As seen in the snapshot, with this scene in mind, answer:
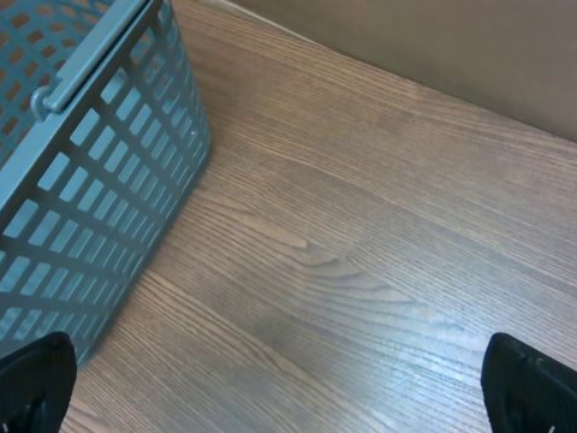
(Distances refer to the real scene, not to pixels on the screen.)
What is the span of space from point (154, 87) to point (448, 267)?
35.2cm

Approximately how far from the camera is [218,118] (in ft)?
1.75

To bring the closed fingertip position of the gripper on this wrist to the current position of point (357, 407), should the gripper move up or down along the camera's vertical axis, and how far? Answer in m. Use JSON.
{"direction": "down", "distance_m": 0.162}

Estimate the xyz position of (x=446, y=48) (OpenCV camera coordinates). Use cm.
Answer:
(18.7, -19.9, 47.0)

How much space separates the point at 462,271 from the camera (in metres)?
0.44

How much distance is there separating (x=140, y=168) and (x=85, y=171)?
6.7 centimetres

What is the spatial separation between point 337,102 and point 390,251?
211mm

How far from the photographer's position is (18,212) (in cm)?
23.4

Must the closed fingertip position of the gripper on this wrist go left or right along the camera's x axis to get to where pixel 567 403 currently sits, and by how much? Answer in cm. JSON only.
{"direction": "right", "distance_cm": 5.2}

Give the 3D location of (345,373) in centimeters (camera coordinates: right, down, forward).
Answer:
(6.0, 16.6, 41.4)

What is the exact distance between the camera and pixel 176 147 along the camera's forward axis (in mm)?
388

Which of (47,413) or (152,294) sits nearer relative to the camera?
(47,413)

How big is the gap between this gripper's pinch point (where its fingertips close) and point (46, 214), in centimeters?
23.2

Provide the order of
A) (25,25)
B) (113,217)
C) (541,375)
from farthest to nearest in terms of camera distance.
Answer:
(25,25)
(113,217)
(541,375)

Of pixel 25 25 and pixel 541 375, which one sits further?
pixel 25 25

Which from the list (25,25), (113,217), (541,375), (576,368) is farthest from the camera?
(25,25)

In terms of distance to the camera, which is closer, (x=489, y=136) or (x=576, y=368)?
(x=576, y=368)

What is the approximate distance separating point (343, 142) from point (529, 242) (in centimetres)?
24.0

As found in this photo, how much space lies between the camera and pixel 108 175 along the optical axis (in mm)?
303

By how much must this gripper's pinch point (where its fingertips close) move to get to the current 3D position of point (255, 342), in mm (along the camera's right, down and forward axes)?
(-32, 106, 337)

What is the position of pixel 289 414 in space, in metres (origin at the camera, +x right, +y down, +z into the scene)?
(0.000, 0.207, 0.406)

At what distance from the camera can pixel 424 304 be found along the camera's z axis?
0.43m

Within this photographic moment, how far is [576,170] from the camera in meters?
0.46

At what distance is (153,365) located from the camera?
0.43 meters

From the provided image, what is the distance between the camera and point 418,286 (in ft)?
1.43

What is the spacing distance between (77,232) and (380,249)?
12.31 inches

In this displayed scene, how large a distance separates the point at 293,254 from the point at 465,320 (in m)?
0.20
